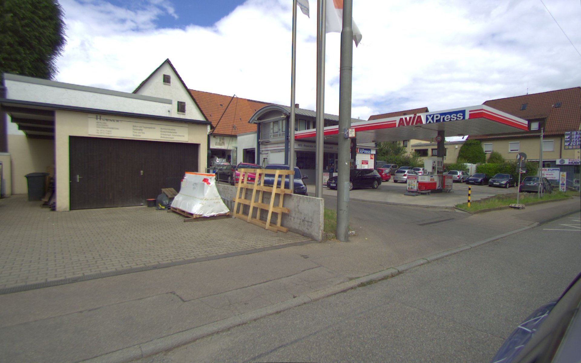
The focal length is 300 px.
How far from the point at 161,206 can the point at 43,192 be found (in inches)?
206

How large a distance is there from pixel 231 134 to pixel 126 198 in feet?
95.0

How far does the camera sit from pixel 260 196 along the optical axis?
8655 millimetres

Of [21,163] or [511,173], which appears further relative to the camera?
[511,173]

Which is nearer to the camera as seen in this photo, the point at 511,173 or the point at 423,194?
the point at 423,194

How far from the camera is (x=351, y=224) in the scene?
25.4 feet

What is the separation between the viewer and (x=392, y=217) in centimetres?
1040

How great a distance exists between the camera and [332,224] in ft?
24.5

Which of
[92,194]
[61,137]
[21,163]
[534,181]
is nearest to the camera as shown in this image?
[61,137]

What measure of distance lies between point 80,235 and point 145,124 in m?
5.99

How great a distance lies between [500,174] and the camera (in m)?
34.6

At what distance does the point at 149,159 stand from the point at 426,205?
39.0 feet

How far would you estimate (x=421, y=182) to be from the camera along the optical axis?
18425 mm

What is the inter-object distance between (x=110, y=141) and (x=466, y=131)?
2118 centimetres

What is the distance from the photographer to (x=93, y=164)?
419 inches

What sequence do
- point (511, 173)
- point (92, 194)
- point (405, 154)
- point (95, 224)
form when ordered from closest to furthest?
point (95, 224) → point (92, 194) → point (511, 173) → point (405, 154)

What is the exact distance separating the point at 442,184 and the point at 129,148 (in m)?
17.8

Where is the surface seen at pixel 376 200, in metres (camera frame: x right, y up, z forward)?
(4.51, -1.07, 15.00)

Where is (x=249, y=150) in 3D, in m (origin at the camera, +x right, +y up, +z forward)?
(-4.17, 3.00, 33.87)

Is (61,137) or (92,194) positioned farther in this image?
(92,194)

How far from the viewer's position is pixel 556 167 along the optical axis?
3319cm

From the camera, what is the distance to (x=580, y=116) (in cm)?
3904

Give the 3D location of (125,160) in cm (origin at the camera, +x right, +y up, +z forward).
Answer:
(-609, 63, 1131)
